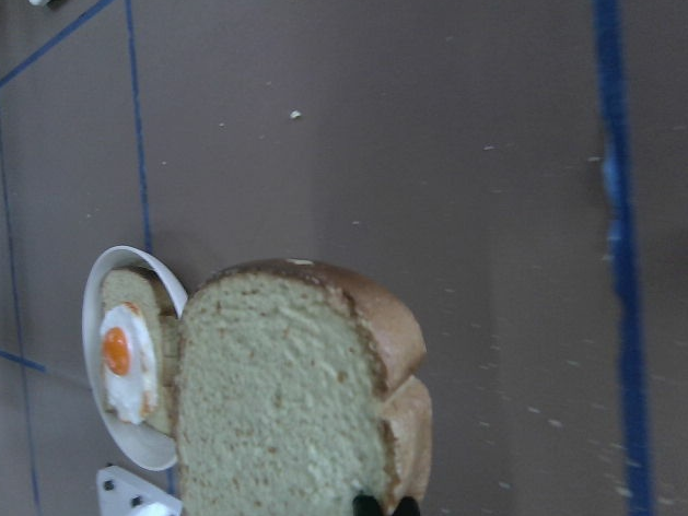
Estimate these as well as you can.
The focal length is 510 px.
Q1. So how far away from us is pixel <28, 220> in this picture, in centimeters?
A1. That's 67.6cm.

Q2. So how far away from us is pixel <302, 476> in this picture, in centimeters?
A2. That's 13.6cm.

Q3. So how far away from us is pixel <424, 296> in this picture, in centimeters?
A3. That's 28.0cm.

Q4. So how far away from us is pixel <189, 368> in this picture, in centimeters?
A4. That's 15.9cm.

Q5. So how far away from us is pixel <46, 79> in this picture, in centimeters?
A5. That's 60.0cm.

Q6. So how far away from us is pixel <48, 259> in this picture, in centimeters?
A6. That's 64.3cm.

